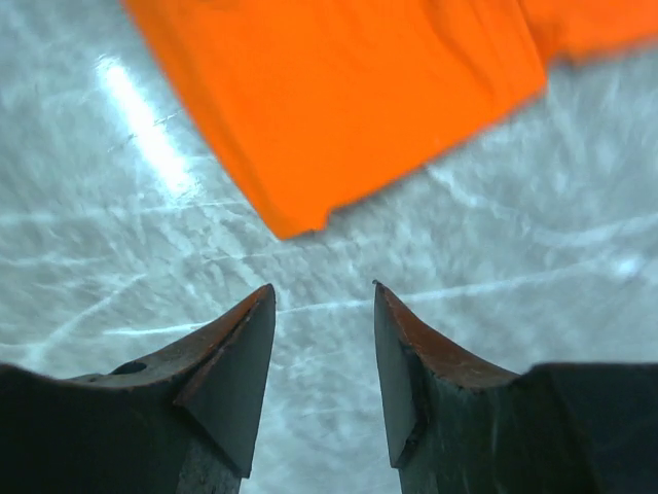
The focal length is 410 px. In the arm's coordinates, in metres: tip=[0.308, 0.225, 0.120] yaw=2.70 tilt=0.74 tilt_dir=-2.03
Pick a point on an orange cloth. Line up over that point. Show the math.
Orange cloth: pixel (321, 100)
Spot straight below the gripper: (328, 249)
Gap right in the image ≈ -0.004 m
Gap up in the image ≈ 0.091 m
Image right, in the arm's axes = (cos(yaw), sin(yaw)) = (cos(2.70), sin(2.70)) = (-0.904, 0.427)
Image up, in the arm's axes = (-sin(yaw), cos(yaw)) = (-0.427, -0.904)
Move = gap right × image right + gap up × image up = -0.004 × (-0.904, 0.427) + 0.091 × (-0.427, -0.904) = (-0.035, -0.084) m
Target = tip + move = (0.308, 0.225) + (-0.035, -0.084) = (0.273, 0.141) m
Length of the move = √((-0.035)² + (-0.084)²) = 0.091 m
Already lined up (within 0.02 m)? 0.091 ≥ 0.02, so no
